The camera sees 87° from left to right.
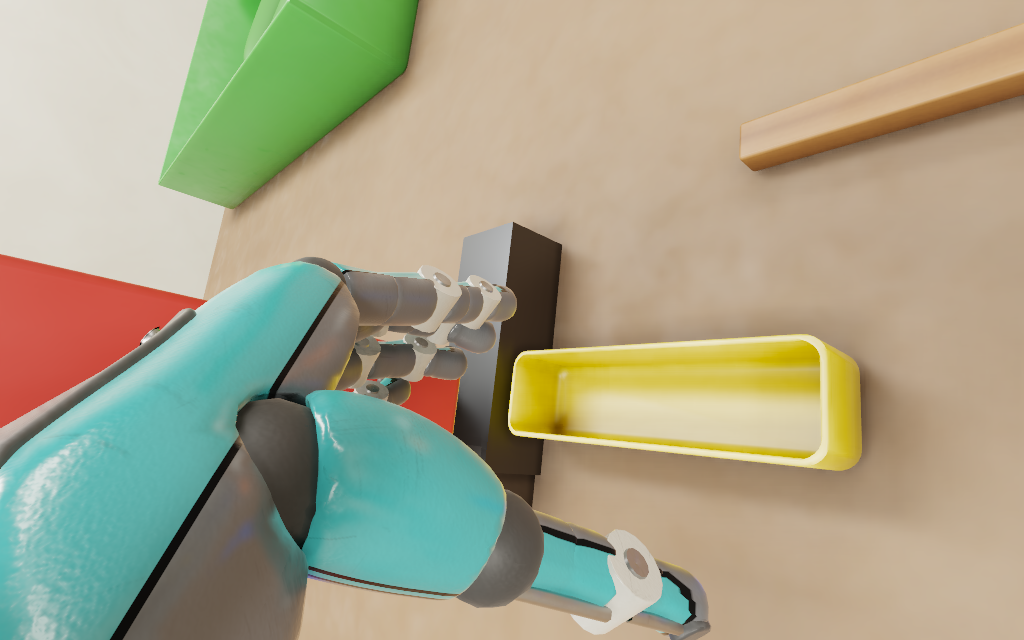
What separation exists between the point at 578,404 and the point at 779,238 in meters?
0.15

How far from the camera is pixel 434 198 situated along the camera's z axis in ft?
1.81

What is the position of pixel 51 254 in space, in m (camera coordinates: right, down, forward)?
(-1.523, -0.217, 1.775)

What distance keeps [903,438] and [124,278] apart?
2.29 meters

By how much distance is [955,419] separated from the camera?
0.21m

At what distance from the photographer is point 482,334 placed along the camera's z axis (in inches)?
5.48

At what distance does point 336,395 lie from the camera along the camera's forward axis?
0.06m

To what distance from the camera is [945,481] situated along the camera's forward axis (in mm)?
208

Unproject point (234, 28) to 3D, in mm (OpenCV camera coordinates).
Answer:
(-649, -682, 1255)

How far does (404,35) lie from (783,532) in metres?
0.68

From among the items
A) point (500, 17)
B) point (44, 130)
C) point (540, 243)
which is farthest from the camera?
point (44, 130)

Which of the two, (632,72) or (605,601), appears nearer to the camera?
(605,601)

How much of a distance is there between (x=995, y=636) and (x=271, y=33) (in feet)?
2.55

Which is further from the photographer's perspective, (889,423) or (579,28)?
(579,28)

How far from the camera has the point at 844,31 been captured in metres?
0.28

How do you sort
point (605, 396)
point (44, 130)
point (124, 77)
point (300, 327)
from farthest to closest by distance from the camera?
point (124, 77), point (44, 130), point (605, 396), point (300, 327)

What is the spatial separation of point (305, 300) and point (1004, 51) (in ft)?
0.92

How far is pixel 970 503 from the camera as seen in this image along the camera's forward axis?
0.661ft

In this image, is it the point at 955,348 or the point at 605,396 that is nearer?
the point at 955,348

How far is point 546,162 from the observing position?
17.01 inches

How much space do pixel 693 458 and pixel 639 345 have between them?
0.228 feet

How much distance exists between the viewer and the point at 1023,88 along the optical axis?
21.3cm

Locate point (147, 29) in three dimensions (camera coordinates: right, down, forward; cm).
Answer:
(-137.0, -109.2, 201.7)
